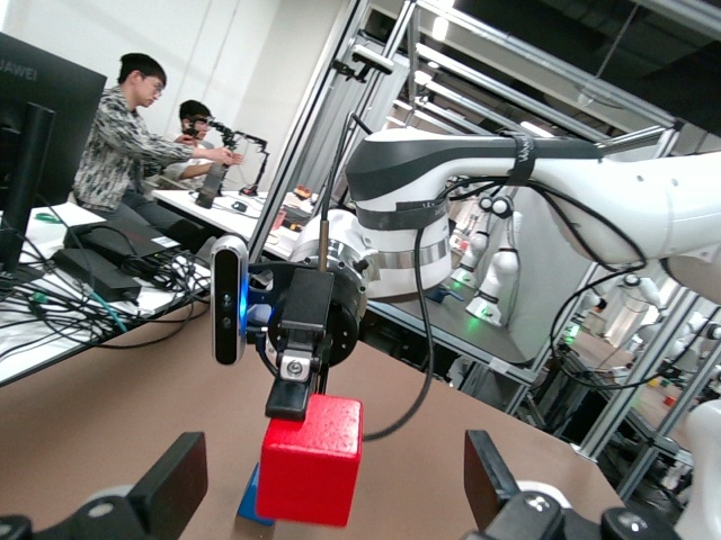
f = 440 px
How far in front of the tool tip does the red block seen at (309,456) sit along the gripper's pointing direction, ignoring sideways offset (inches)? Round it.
The red block seen at (309,456): 4 inches.
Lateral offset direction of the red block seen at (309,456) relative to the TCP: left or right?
The answer is left.
